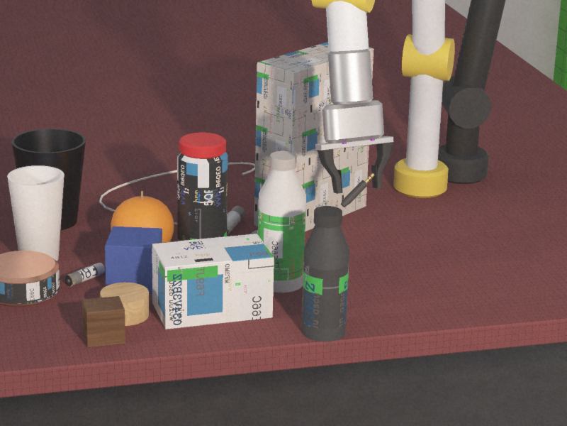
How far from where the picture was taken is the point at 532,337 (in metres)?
1.690

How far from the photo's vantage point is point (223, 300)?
5.415 feet

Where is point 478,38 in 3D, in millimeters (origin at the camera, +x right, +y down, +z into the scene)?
(259, -232, 2014)

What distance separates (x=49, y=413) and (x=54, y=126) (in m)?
0.891

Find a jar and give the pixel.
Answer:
(202, 187)

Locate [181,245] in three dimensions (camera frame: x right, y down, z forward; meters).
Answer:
(-0.113, 0.036, 1.671)

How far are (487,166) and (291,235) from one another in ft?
1.561

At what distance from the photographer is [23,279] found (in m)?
1.673

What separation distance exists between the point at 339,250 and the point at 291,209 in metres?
0.127

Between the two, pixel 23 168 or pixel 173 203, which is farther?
pixel 173 203

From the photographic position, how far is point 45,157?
1837 millimetres

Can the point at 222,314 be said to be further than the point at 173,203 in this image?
No

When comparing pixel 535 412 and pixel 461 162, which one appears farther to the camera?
pixel 535 412

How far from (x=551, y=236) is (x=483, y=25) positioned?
302 millimetres

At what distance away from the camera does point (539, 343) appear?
5.563 ft

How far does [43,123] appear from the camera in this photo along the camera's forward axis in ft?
7.445

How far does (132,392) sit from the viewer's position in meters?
3.056

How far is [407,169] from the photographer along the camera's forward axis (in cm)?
202.5
